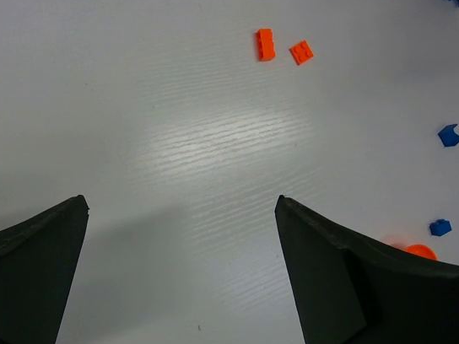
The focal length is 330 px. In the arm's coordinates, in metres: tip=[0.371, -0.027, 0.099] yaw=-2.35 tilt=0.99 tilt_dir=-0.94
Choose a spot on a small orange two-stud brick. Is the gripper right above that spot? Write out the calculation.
Small orange two-stud brick: at (265, 42)
Going straight down, the gripper lands at: (154, 203)
Error right in the image ≈ 0.087 m
Error up in the image ≈ 0.127 m
Image right, in the arm's axes = (cos(yaw), sin(yaw)) = (cos(-2.35), sin(-2.35)) = (-0.703, -0.711)
Image up, in the arm's axes = (-sin(yaw), cos(yaw)) = (0.711, -0.703)
Move = error right · image right + error up · image up = 0.087 · (-0.703, -0.711) + 0.127 · (0.711, -0.703) = (0.029, -0.151) m
Goal = tip + move = (0.371, -0.027) + (0.029, -0.151) = (0.400, -0.178) m
Distance to move = √(0.029² + (-0.151)²) = 0.154 m
Lined up (within 0.02 m)? 0.154 ≥ 0.02, so no
